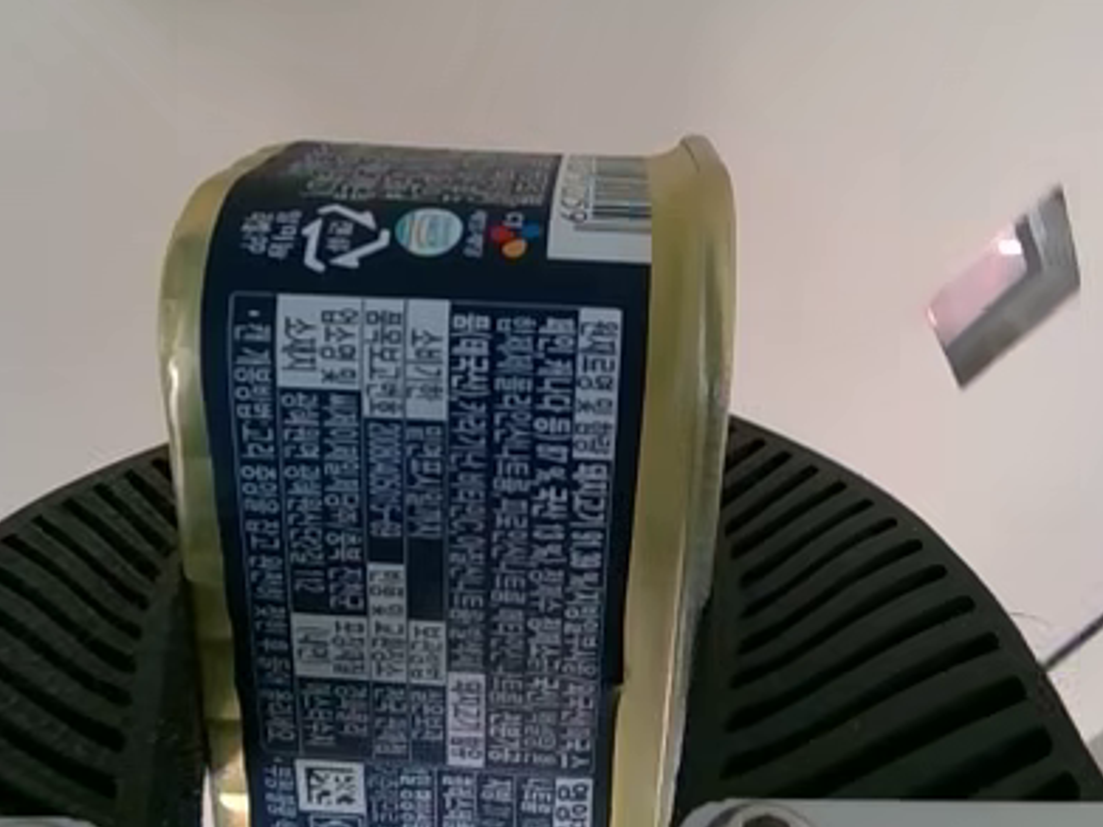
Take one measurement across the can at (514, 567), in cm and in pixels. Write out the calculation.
Actual size ≈ 4.8 cm
Edges: (184, 567), (709, 567)
Size in the image = 709 − 184 = 525 px
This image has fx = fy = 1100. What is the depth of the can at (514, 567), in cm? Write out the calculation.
Depth = focal length × actual size / size in the image = 1100 × 4.8 / 525 = 10.1 cm
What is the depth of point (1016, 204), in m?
0.310
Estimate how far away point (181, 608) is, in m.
0.102
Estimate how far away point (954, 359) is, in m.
0.351
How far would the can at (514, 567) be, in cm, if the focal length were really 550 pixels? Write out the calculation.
Depth = focal length × actual size / size in the image = 550 × 4.8 / 525 = 5.0 cm
